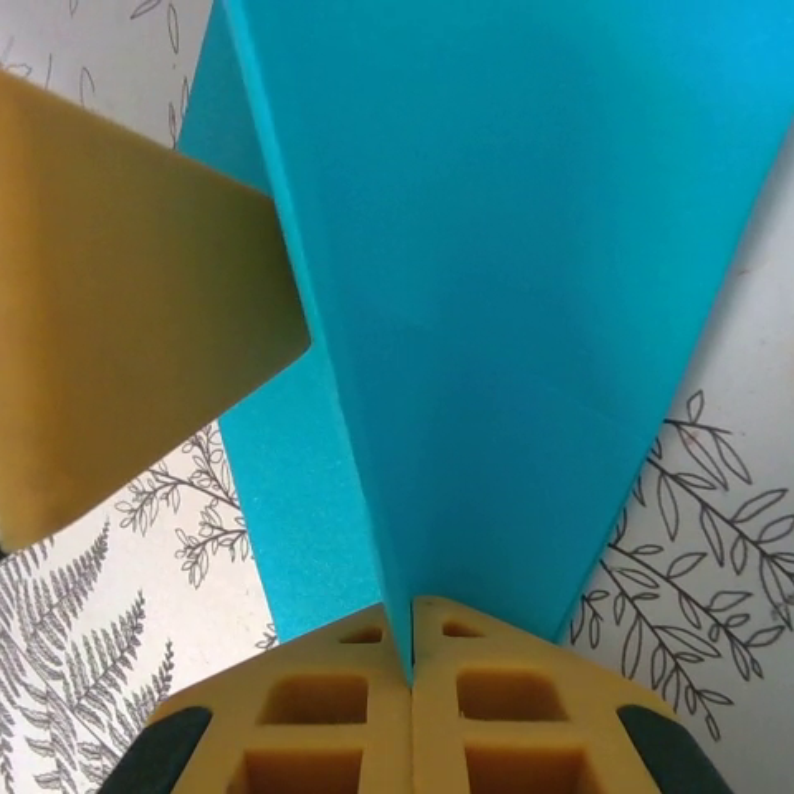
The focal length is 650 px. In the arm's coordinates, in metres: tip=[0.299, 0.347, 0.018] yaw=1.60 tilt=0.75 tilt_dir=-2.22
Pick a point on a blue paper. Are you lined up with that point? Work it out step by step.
Blue paper: pixel (540, 248)
Where the gripper would land if lowered vertically: (425, 626)
Gap right in the image ≈ 0.023 m
Gap up in the image ≈ 0.051 m
Image right, in the arm's axes = (cos(yaw), sin(yaw)) = (cos(1.60), sin(1.60)) = (-0.029, 1.000)
Image up, in the arm's axes = (-sin(yaw), cos(yaw)) = (-1.000, -0.029)
Move = gap right × image right + gap up × image up = 0.023 × (-0.029, 1.000) + 0.051 × (-1.000, -0.029) = (-0.052, 0.022) m
New position = tip + move = (0.299, 0.347) + (-0.052, 0.022) = (0.247, 0.369) m
Distance to move = √((-0.052)² + 0.022²) = 0.056 m
Lined up (within 0.02 m)? 0.056 ≥ 0.02, so no
